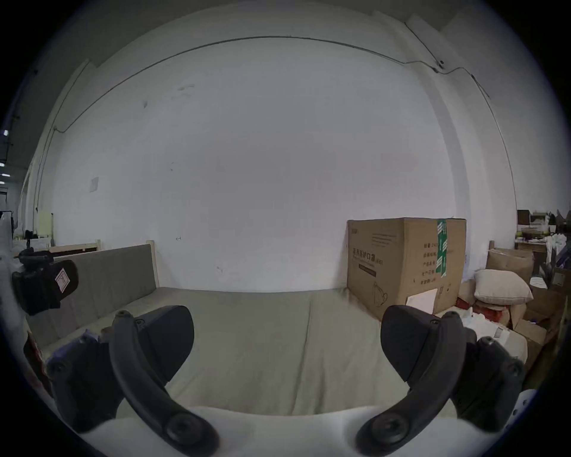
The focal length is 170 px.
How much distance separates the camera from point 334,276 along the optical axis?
1.17 metres

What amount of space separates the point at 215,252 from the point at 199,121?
3.527 ft

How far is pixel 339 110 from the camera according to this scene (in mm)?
1138

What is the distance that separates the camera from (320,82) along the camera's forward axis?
3.693 ft

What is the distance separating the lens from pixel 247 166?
112.4 centimetres

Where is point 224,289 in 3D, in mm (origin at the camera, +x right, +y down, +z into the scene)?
(-445, 446, 1131)

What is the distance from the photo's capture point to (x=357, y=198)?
1161 mm

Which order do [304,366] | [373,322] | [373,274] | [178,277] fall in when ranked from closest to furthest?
[304,366] → [373,322] → [373,274] → [178,277]

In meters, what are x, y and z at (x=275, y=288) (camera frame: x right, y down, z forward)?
(-0.072, 0.422, 1.146)

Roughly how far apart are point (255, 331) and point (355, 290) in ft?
2.29

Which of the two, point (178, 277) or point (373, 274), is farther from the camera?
point (178, 277)

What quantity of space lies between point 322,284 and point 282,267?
321 mm

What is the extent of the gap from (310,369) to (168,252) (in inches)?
48.84

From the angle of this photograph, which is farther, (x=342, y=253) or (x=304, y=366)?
(x=342, y=253)

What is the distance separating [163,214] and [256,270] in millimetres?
858

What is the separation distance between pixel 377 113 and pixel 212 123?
143.6cm

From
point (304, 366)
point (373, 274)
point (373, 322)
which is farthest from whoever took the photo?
point (373, 274)

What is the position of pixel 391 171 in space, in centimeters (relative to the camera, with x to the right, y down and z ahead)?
(87.5, -47.2, 116.6)

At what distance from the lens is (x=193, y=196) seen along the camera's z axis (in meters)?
1.11

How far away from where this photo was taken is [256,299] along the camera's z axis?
101.0 centimetres

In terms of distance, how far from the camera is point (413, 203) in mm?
1182

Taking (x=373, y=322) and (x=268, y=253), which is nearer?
(x=373, y=322)

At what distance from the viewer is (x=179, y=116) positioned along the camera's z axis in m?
1.08
